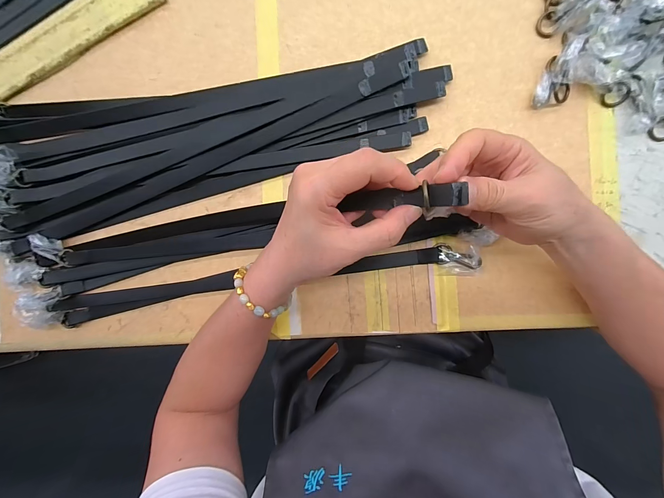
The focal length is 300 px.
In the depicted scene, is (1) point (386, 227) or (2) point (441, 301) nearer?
(1) point (386, 227)

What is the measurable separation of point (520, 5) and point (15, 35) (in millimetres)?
567

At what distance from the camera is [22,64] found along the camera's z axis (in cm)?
34.7

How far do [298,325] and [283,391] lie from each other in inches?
8.42

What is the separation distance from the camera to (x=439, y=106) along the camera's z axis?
0.310 m

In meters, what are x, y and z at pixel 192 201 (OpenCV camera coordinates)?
(-0.163, -0.056, 0.347)

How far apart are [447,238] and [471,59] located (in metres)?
0.186

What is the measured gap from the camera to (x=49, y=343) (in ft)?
1.157

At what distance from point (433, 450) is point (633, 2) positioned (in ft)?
1.473

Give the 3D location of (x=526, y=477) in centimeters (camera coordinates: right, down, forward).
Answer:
(14.3, 16.7, 21.7)

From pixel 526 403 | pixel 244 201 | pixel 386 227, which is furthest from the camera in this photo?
pixel 244 201

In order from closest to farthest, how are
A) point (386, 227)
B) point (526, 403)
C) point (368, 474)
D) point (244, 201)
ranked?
point (386, 227)
point (368, 474)
point (526, 403)
point (244, 201)

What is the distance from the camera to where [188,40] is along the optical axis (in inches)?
13.09

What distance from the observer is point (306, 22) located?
1.051 feet

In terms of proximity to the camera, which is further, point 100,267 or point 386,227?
point 100,267

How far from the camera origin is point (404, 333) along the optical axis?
32.3cm

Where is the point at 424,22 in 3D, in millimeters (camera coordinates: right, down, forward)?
(96, -235, 309)

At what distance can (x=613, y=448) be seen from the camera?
1.124 ft

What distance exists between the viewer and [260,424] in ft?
1.776

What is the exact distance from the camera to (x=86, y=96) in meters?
0.343

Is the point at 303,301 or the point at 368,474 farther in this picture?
the point at 303,301

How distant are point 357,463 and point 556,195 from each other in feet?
0.849

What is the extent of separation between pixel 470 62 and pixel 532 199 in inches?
7.38
